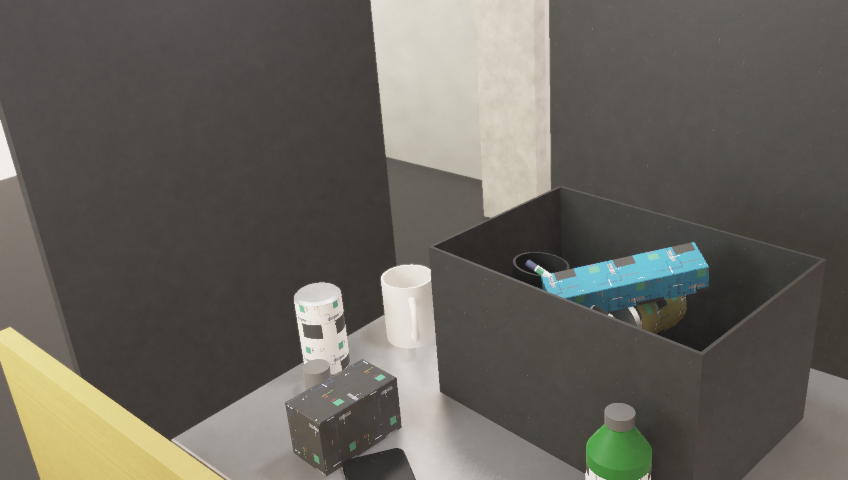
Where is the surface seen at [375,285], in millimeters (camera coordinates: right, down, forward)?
(-96, 90, 1642)

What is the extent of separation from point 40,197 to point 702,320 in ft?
2.919

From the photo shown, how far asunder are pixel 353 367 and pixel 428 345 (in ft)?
0.674

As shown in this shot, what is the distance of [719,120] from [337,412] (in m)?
0.797

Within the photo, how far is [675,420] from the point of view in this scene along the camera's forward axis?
83.7 cm

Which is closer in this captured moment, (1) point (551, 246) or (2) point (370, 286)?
(1) point (551, 246)

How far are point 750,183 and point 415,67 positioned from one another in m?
3.206

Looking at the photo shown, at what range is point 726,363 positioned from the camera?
0.826 metres

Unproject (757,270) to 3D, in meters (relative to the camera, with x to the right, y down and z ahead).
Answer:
(0.402, 0.037, 1.003)

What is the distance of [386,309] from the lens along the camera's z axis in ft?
4.061

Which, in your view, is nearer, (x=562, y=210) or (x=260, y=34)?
(x=562, y=210)

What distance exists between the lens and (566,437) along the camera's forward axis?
3.186ft

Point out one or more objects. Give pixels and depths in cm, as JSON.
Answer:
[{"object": "can", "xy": [322, 325], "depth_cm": 115.1}, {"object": "mug", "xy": [408, 306], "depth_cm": 121.3}]

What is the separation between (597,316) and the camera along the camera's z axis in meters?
0.868

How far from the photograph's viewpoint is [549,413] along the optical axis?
38.56 inches

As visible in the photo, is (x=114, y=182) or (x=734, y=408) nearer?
(x=734, y=408)

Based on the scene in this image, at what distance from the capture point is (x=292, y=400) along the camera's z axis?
101.0 cm

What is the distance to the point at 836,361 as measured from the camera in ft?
4.478
